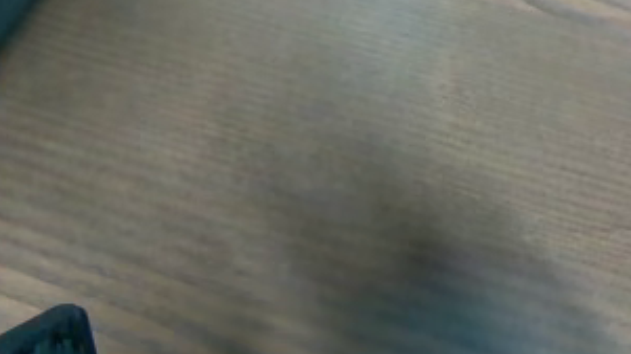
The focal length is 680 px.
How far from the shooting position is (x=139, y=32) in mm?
267

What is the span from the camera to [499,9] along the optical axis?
285 mm

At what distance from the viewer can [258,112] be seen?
25.0 cm

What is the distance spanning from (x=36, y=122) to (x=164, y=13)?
64mm

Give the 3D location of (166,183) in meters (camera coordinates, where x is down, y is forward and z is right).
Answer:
(0.001, 0.234, -0.048)

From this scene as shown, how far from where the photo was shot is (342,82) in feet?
0.851

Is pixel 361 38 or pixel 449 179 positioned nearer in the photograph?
pixel 449 179

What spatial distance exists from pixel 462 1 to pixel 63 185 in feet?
0.563

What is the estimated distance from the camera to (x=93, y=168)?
235 mm

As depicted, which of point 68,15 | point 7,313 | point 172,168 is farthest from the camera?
point 68,15

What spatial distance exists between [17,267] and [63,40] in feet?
0.292

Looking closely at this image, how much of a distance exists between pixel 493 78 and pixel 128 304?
0.155 meters

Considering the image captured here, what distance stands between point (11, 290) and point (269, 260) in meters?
0.073

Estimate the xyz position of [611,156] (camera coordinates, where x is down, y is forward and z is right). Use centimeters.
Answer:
(-0.8, 24.8, 11.3)

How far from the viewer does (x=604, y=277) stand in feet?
0.730

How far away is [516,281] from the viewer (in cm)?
22.1

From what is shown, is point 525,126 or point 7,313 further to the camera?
point 525,126

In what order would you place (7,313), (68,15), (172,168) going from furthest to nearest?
1. (68,15)
2. (172,168)
3. (7,313)

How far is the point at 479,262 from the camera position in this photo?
22.4 centimetres

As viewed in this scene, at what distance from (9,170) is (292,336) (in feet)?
0.347

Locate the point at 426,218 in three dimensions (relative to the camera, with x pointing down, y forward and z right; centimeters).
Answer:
(1.4, 23.1, 3.8)

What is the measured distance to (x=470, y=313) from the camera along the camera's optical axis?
0.215 m

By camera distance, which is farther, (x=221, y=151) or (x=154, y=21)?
(x=154, y=21)
